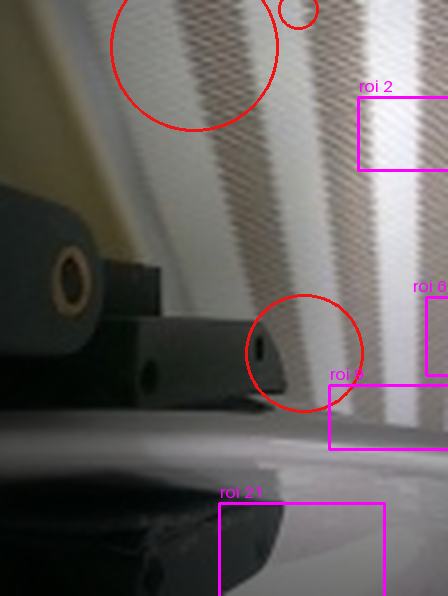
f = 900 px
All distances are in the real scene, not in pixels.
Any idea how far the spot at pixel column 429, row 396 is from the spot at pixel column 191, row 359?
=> They're about 219 millimeters apart.
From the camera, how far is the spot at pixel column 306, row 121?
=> It's about 189 millimeters away.
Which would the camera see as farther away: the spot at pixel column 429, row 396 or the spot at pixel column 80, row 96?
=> The spot at pixel column 429, row 396.
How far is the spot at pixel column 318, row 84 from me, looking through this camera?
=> It's roughly 182 millimeters from the lens.
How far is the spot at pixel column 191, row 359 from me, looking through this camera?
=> It's about 93 millimeters away.
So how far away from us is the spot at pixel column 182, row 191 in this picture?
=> The camera is 193 millimeters from the spot at pixel column 182, row 191.
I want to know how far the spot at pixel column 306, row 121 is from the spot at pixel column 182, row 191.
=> 30 millimeters
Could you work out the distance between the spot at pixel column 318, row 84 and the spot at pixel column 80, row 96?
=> Around 49 millimeters.
